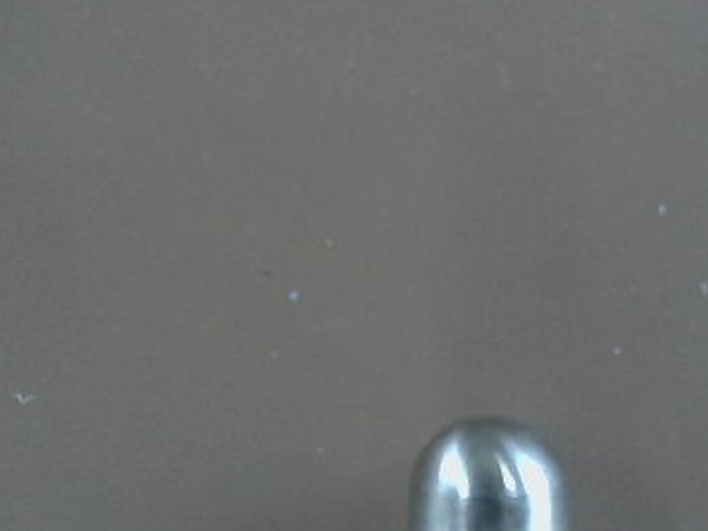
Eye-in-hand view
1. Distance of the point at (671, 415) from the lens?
16 centimeters.
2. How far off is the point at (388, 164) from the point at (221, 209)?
3 centimeters.
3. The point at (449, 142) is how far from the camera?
16 centimeters.
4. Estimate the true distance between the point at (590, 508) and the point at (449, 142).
7 centimeters.
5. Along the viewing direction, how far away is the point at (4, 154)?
17 centimeters.
